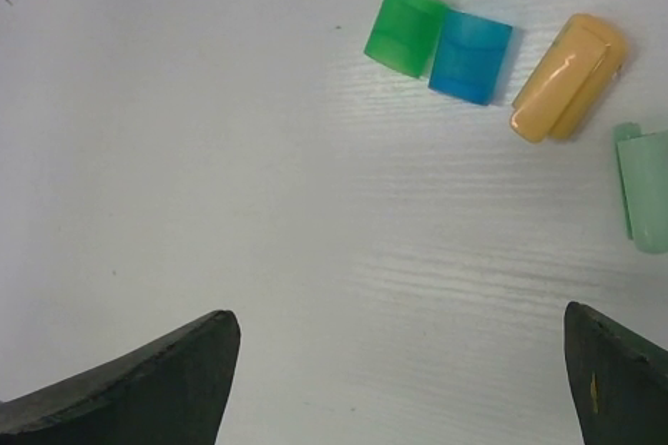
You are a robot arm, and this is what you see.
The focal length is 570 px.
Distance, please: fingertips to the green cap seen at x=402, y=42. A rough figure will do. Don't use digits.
Twelve centimetres

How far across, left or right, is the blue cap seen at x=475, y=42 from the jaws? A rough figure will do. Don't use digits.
Three centimetres right

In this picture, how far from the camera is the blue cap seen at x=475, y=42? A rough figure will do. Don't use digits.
Twenty-one centimetres

